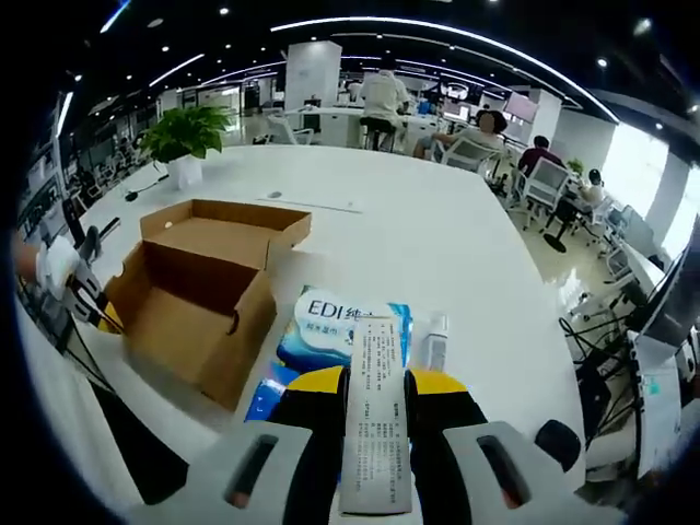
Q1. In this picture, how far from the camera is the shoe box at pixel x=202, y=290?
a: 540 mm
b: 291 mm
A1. b

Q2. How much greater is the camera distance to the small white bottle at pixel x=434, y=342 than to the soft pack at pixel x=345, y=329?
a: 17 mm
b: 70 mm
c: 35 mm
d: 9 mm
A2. c

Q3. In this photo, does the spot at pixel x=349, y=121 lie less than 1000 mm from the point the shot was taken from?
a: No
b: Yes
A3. a

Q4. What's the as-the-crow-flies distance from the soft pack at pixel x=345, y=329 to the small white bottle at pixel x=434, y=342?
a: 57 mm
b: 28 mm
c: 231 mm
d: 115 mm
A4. d

